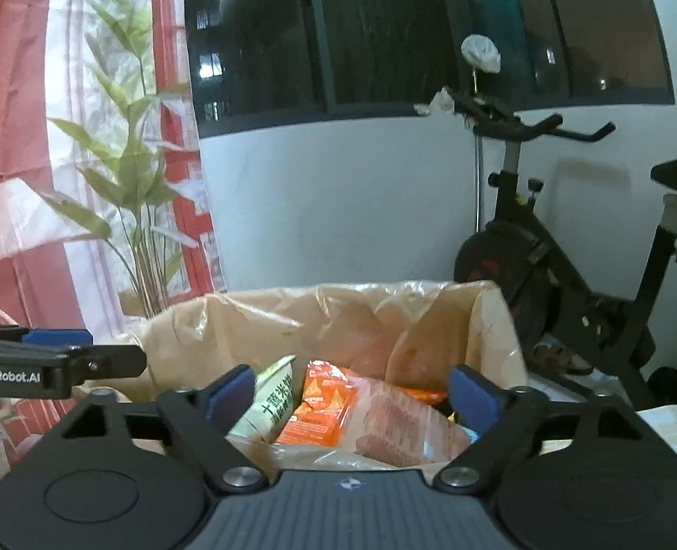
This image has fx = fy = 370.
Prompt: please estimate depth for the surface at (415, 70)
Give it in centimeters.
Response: 144.9

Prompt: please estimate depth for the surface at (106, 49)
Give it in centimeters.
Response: 53.0

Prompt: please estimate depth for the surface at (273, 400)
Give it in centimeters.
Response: 31.5

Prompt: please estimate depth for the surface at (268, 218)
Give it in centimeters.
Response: 117.3

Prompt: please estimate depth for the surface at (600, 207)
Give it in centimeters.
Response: 102.9

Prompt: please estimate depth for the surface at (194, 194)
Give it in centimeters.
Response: 79.4

